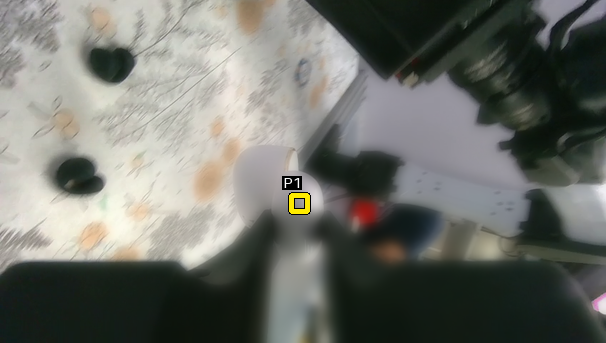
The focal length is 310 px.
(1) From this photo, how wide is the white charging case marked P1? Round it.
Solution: Roughly 2 cm
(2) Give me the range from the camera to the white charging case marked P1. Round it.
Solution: Roughly 13 cm
